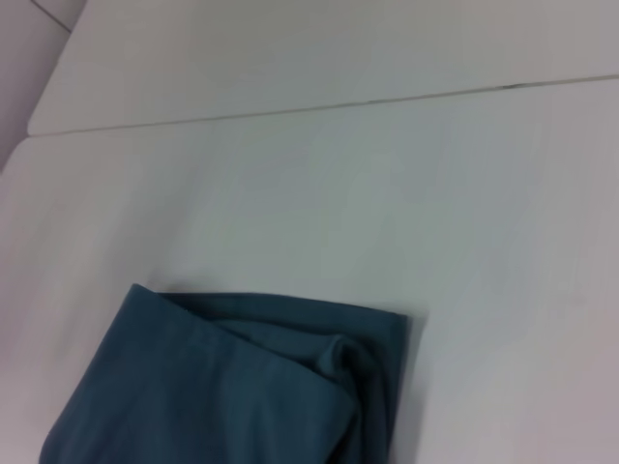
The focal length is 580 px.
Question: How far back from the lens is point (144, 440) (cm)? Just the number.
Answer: 44.5

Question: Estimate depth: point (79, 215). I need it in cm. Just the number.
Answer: 67.1

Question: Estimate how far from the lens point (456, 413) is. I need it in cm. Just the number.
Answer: 33.7

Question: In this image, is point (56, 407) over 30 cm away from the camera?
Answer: Yes.

